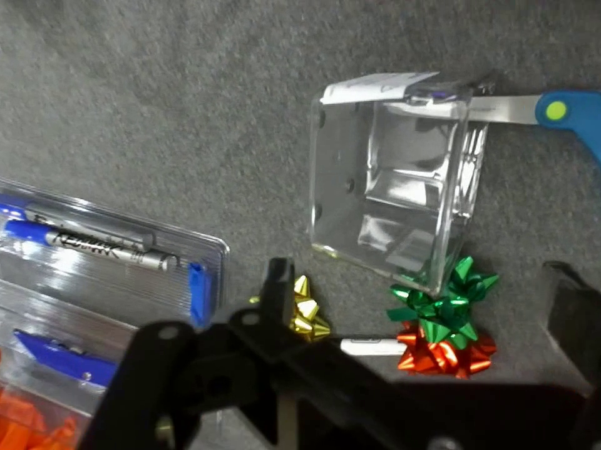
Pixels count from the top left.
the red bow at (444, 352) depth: 303 mm
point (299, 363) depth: 91 mm
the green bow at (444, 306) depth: 284 mm
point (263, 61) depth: 307 mm
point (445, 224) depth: 204 mm
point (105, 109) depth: 369 mm
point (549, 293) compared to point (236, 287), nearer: Point (549, 293)
